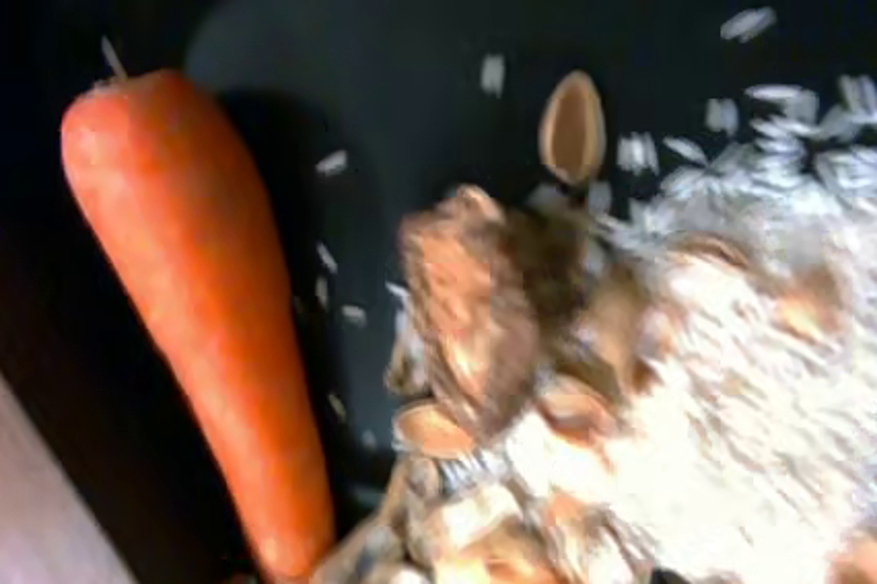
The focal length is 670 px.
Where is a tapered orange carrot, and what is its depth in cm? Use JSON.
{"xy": [200, 309], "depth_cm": 12.8}
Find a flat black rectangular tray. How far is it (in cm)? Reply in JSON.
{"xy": [394, 124], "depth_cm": 13.7}
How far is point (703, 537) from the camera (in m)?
0.15
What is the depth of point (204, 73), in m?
0.14
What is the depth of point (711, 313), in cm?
13.8
